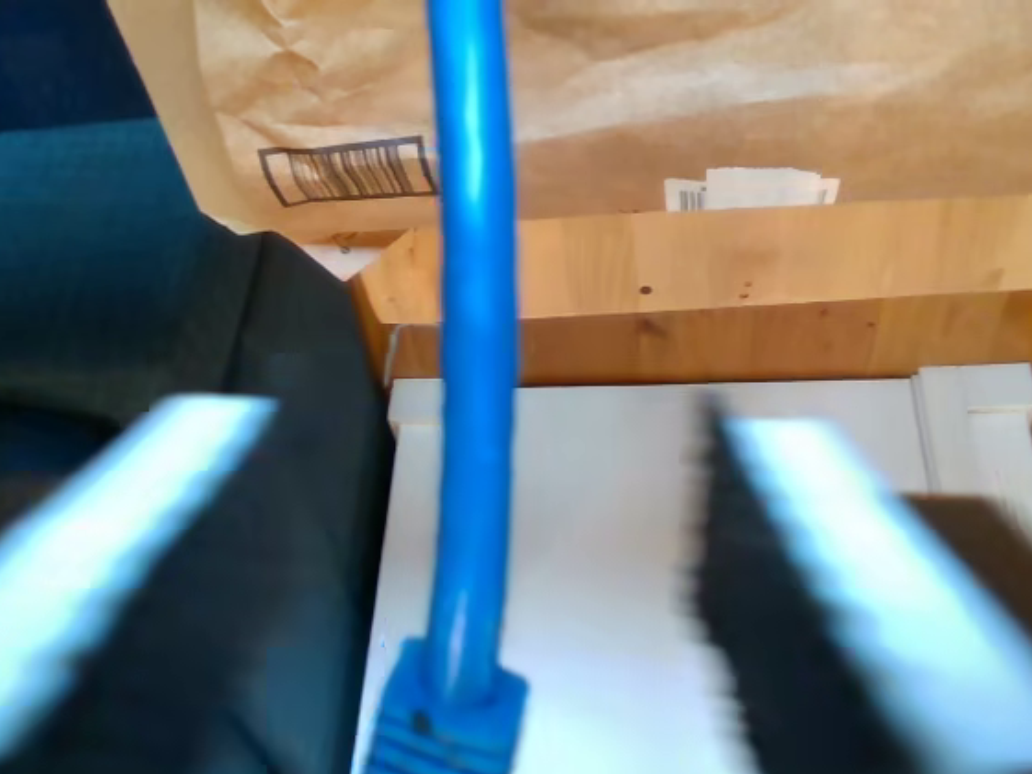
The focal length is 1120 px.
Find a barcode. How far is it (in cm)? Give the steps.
Position in the image: (368, 170)
Opposite edges: (267, 179), (427, 165)
Apparent span = sqrt((427 - 267)**2 + (179 - 165)**2) = 161 px
Physical span ~ 7.0 cm
Depth = focal length * physical span / apparent span = 1120 * 7.0 / 161 = 48.7 cm
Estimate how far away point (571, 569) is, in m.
1.85
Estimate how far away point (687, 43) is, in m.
0.42
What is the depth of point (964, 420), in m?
1.85
